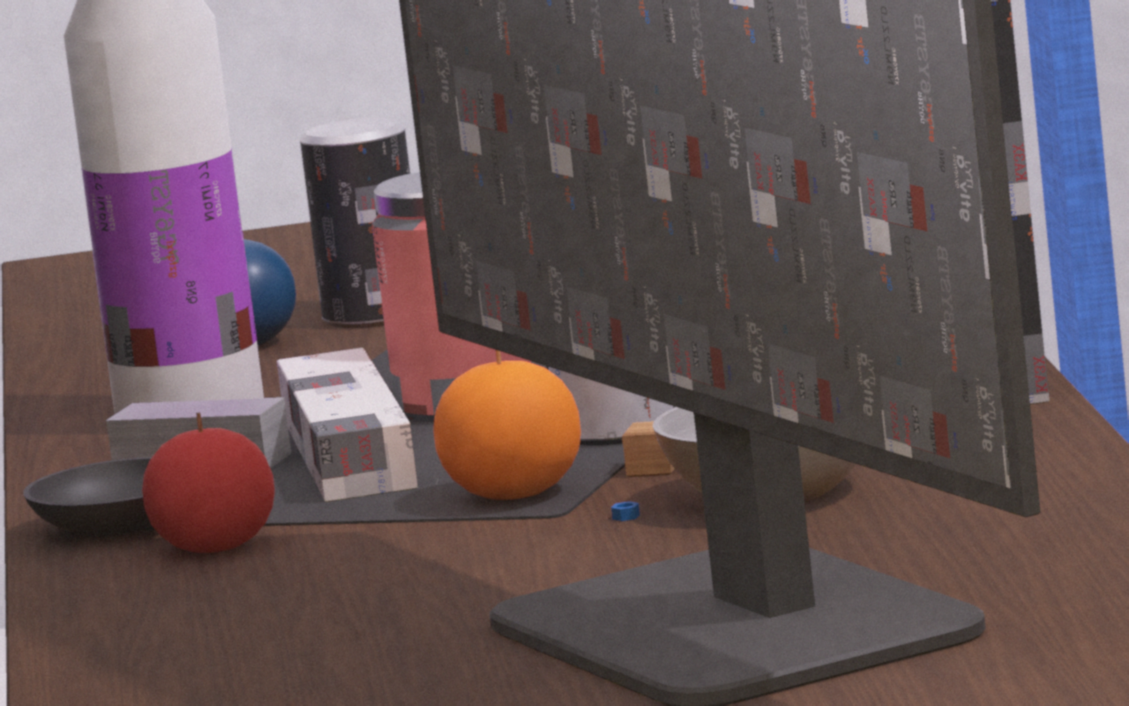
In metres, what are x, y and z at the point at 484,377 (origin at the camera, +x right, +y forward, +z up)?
(-0.042, 2.793, -0.013)

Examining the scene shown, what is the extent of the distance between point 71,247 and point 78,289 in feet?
8.936

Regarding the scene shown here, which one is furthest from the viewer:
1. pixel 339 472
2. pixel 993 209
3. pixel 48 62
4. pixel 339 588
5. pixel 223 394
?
pixel 48 62

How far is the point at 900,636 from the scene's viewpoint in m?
2.441

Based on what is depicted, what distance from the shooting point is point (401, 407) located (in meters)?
3.022

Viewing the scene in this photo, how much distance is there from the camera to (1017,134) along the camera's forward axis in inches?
112.87

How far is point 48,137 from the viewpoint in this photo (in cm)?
620.7

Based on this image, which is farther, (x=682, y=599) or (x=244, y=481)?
(x=244, y=481)

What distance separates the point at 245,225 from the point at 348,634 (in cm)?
358.5

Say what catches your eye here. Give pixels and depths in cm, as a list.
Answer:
- can [349,211]: 327.7 cm
- cube [644,452]: 283.5 cm

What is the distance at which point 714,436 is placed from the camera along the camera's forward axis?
2.511m

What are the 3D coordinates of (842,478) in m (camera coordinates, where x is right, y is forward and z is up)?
(0.144, 2.742, -0.065)

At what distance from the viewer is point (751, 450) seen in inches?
97.65

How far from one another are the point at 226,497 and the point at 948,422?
1.896ft

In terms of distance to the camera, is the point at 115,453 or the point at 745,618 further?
the point at 115,453

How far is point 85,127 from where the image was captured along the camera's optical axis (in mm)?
3049

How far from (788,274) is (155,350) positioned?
0.750 meters

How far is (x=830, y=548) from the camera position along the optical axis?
8.690 ft
